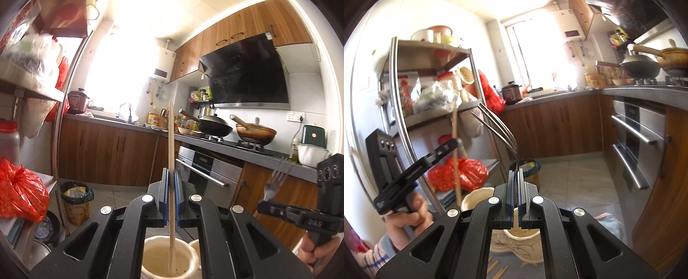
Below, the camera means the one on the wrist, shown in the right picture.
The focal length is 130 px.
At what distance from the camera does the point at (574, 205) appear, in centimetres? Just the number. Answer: 87.6
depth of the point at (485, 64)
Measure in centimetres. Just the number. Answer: 152.9
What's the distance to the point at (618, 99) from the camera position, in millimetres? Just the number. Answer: 624
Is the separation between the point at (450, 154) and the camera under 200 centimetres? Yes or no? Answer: yes
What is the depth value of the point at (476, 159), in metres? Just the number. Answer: 1.226
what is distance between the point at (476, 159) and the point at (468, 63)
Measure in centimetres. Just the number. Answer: 100.5
